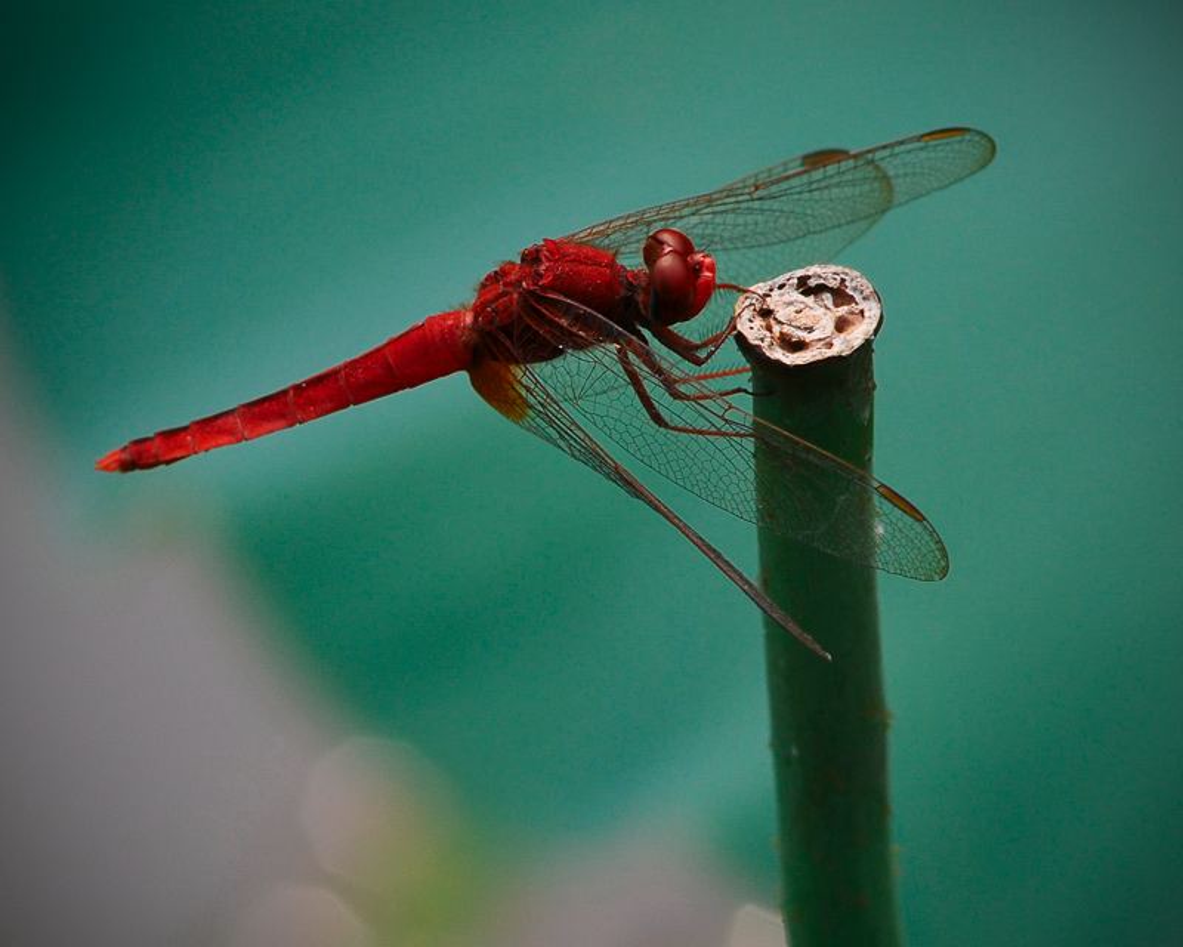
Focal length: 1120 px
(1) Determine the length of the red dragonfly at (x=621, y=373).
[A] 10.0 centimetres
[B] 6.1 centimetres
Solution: B
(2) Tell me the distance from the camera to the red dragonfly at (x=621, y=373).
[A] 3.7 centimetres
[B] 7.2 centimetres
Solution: B
